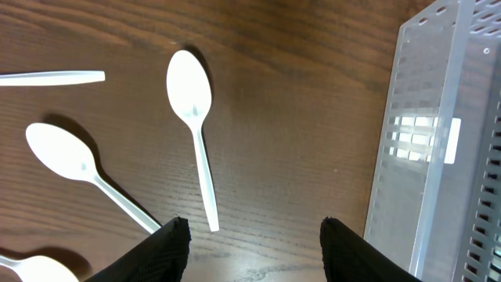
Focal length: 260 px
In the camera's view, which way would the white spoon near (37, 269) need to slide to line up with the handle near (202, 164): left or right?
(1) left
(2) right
(2)
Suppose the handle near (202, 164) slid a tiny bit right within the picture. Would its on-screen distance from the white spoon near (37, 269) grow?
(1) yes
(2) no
(1)
